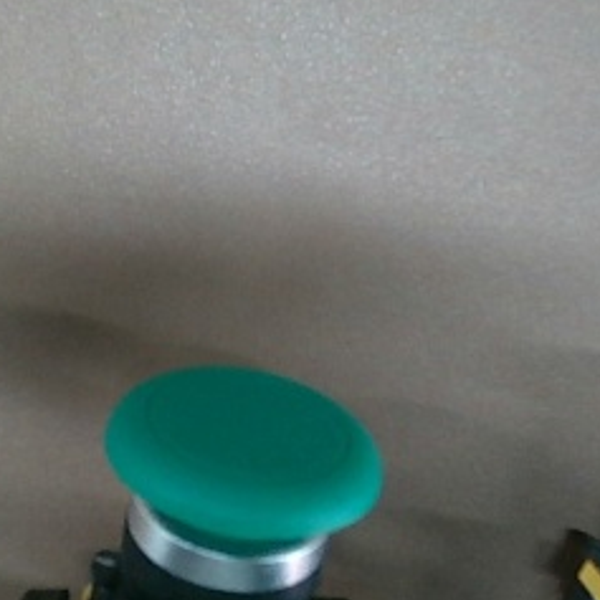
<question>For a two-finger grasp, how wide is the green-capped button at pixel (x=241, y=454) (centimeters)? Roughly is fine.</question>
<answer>4 centimeters</answer>
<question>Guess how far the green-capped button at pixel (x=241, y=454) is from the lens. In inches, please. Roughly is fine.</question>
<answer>5 inches</answer>
